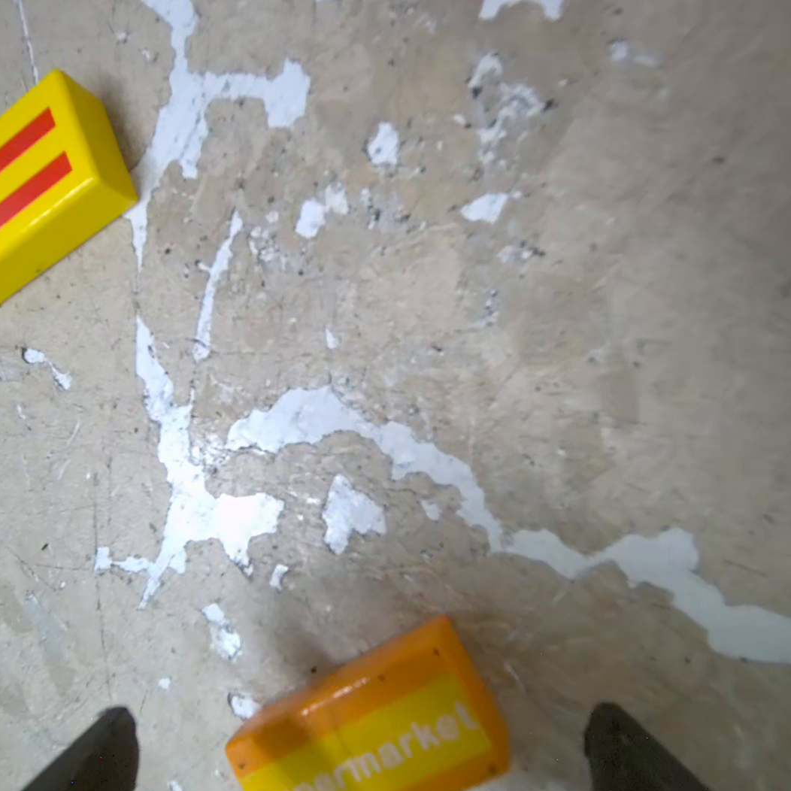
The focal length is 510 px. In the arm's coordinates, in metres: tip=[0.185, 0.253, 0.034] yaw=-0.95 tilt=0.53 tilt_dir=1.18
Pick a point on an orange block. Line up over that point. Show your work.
Orange block: at (382, 740)
Spot straight below the gripper: (369, 706)
Gap right in the picture ≈ 0.003 m
Gap up in the picture ≈ -0.007 m
Picture right, in the arm's axes = (cos(yaw), sin(yaw)) = (cos(-0.95), sin(-0.95)) = (0.582, -0.813)
Picture up, in the arm's axes = (-sin(yaw), cos(yaw)) = (0.813, 0.582)
Move = gap right * picture right + gap up * picture up = 0.003 * (0.582, -0.813) + (-0.007) * (0.813, 0.582) = (-0.004, -0.007) m
Goal = tip + move = (0.185, 0.253) + (-0.004, -0.007) = (0.181, 0.246) m
Length of the move = sqrt((-0.004)^2 + (-0.007)^2) = 0.008 m
Lined up already (within 0.02 m)? 0.008 < 0.02, so yes
